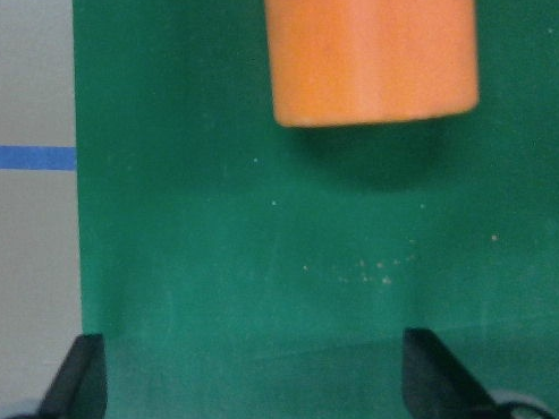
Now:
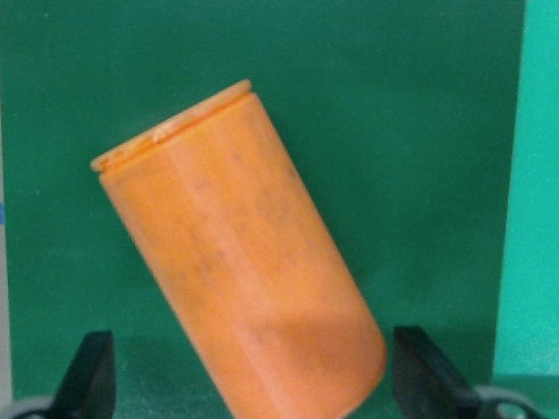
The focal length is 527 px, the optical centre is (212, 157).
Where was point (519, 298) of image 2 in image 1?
out of view
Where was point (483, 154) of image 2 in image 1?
out of view
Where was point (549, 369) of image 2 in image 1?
out of view
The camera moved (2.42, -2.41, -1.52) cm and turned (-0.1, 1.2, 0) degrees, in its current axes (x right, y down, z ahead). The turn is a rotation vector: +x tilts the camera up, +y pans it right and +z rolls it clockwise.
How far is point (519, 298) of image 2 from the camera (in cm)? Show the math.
In image 1: out of view, so can't triangulate
Depth ≈ 22.7 cm
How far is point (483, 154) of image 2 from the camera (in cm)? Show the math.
In image 1: out of view, so can't triangulate
Depth ≈ 15.1 cm
